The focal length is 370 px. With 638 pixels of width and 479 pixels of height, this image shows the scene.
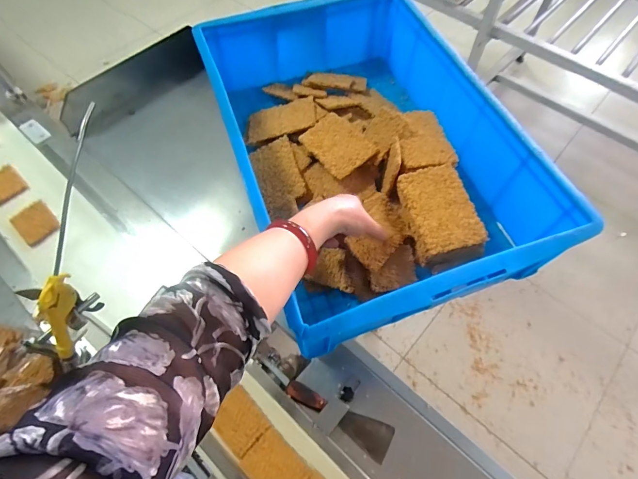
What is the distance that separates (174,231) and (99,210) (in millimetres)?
151

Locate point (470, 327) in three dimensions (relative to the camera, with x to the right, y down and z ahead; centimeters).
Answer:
(56.0, 32.8, 136.6)

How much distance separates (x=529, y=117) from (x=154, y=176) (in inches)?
74.68

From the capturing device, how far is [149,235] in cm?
78.7

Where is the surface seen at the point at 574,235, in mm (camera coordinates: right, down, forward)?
(328, -5, 473)

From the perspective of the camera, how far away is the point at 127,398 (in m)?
0.210

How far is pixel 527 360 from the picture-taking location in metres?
1.311

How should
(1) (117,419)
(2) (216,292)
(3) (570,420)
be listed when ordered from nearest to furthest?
(1) (117,419) < (2) (216,292) < (3) (570,420)

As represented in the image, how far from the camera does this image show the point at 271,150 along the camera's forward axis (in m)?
0.690

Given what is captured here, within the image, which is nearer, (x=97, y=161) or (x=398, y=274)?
(x=398, y=274)

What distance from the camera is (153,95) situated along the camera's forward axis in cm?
100.5

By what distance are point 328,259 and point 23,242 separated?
0.615 metres

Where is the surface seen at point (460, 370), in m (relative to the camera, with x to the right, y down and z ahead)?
(0.496, 0.459, 1.295)

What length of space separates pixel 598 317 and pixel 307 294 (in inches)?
53.05

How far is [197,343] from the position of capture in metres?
0.274

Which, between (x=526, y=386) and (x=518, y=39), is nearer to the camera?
(x=526, y=386)

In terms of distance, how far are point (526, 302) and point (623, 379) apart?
38.2cm

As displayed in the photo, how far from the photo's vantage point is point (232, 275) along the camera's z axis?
305mm

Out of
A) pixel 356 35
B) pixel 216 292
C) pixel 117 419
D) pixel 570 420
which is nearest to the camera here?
pixel 117 419

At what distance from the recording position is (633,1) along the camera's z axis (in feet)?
5.129

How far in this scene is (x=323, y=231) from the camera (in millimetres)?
425

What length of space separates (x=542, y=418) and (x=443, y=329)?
407 mm

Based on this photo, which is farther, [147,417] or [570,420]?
[570,420]
